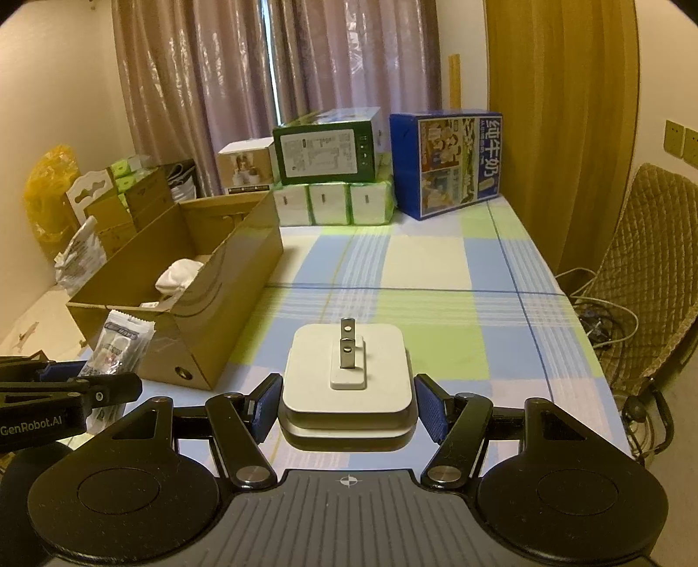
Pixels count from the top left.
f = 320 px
i need the depth for the surface at (350, 60)
Use inches. Roughly is fine. Digits only. Answer: 49
From this vantage point, how far off is the white square power adapter at (347, 375) (inches)? Roughly is fine. Digits only. Answer: 5
What's the depth of the surface at (518, 116) in this frame (inches)? Roughly is fine. Digits only. Answer: 26
Could you tell me how far apart the white square power adapter at (347, 375) and the surface at (518, 116) really are (inches)? Roughly is fine. Digits only. Answer: 34
Out of the surface at (487, 154) and the surface at (125, 82), which is closer in? Answer: surface at (487, 154)
